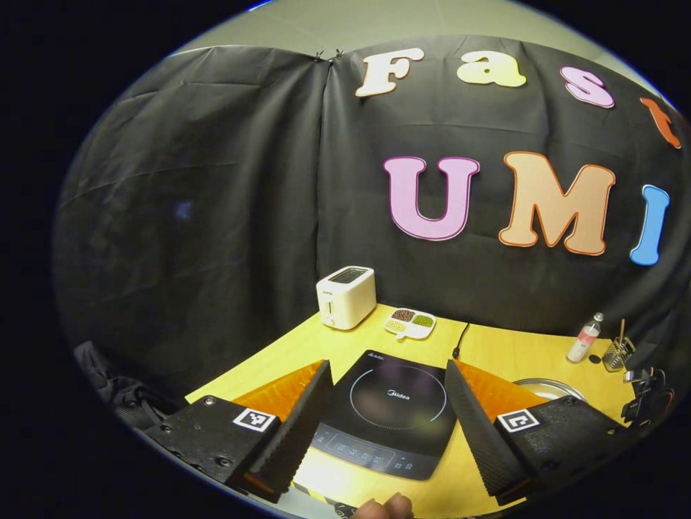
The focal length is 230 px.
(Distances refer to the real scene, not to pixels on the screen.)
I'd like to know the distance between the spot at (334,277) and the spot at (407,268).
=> 23.9 centimeters
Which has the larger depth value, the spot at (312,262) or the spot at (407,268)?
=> The spot at (312,262)
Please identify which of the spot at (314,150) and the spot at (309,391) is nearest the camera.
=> The spot at (309,391)
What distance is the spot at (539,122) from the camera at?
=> 34.1 centimeters
